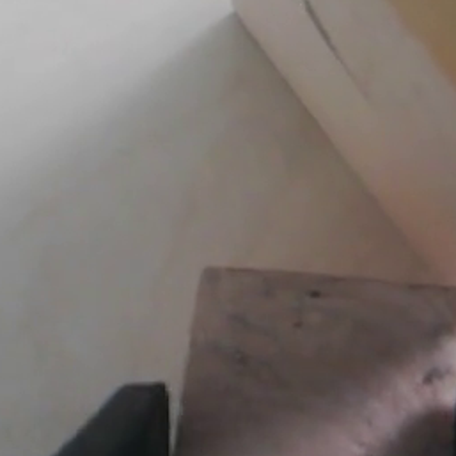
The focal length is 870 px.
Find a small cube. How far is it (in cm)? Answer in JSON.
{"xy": [316, 435], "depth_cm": 12.2}
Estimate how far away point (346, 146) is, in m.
0.161
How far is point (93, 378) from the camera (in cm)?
16.4
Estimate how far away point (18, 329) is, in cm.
16.6
